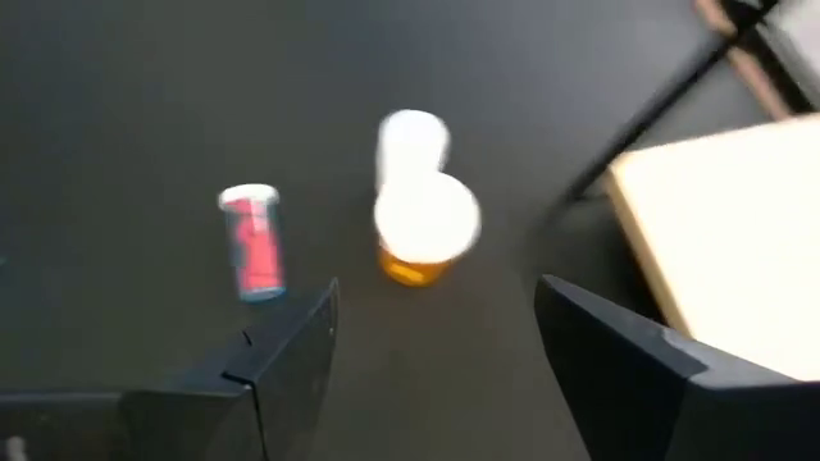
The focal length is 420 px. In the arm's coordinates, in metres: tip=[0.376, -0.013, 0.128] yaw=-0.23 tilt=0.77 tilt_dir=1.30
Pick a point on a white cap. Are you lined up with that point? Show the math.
White cap: at (428, 211)
Spot straight below the gripper: (417, 359)
Offset right in the image ≈ 0.001 m
Offset up in the image ≈ 0.059 m
Image right, in the arm's axes = (cos(yaw), sin(yaw)) = (cos(-0.23), sin(-0.23)) = (0.974, -0.228)
Image up, in the arm's axes = (-sin(yaw), cos(yaw)) = (0.228, 0.974)
Move = offset right × image right + offset up × image up = 0.001 × (0.974, -0.228) + 0.059 × (0.228, 0.974) = (0.014, 0.057) m
New position = tip + move = (0.376, -0.013) + (0.014, 0.057) = (0.390, 0.044) m
Length of the move = √(0.014² + 0.057²) = 0.059 m
Lined up (within 0.02 m)? 0.059 ≥ 0.02, so no
